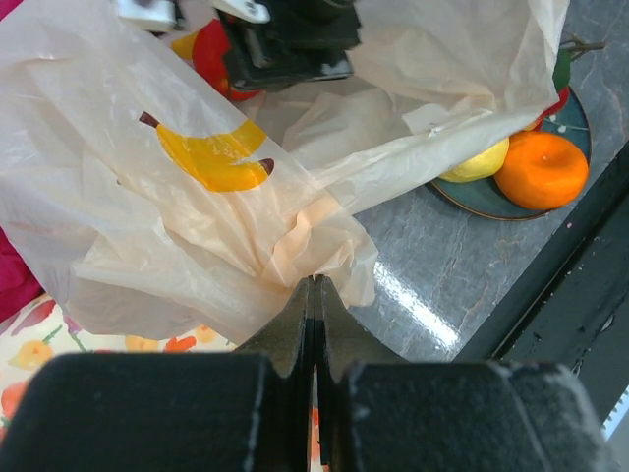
The difference in camera distance, point 429,328 minus point 175,216, is 8.6 inches.
Point 83,138 appears at a camera distance of 6.8 inches.
Seen from the camera, of point 601,17 and point 389,328 the further one is point 601,17.
By my estimate, point 612,198 is 17.9 inches from the camera.
The depth of point 223,173 is 6.6 inches.
